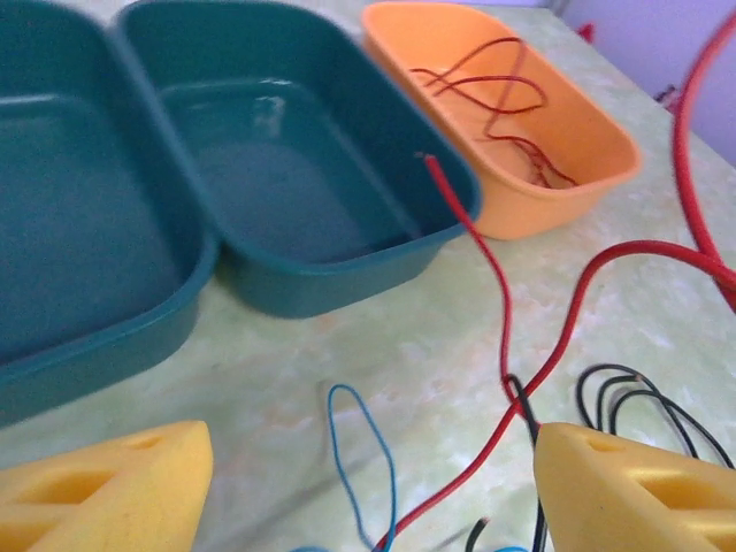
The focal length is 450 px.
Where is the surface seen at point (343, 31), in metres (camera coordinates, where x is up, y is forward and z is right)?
(0.187, 0.344, -0.019)

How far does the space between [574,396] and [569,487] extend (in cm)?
22.8

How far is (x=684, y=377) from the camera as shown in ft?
1.036

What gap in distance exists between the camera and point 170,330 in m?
0.194

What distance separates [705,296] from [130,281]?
0.434m

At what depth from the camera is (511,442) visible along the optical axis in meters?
0.253

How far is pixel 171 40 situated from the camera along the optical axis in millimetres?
313

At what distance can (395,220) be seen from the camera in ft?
1.063

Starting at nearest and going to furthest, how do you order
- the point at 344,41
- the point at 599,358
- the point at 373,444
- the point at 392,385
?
1. the point at 373,444
2. the point at 392,385
3. the point at 599,358
4. the point at 344,41

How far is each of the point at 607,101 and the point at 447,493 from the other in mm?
522

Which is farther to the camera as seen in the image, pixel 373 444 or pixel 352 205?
pixel 352 205

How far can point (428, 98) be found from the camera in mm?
318

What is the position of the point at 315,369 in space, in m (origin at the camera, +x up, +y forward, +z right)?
(-0.052, 0.249, -0.029)

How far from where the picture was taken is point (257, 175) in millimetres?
315

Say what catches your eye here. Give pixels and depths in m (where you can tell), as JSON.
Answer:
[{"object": "red strand", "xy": [506, 311]}, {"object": "black cable", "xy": [621, 400]}, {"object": "orange tray", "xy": [598, 138], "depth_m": 0.380}]

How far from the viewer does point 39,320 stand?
0.222 metres

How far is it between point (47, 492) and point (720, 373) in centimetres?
40.3

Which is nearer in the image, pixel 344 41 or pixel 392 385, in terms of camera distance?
pixel 392 385
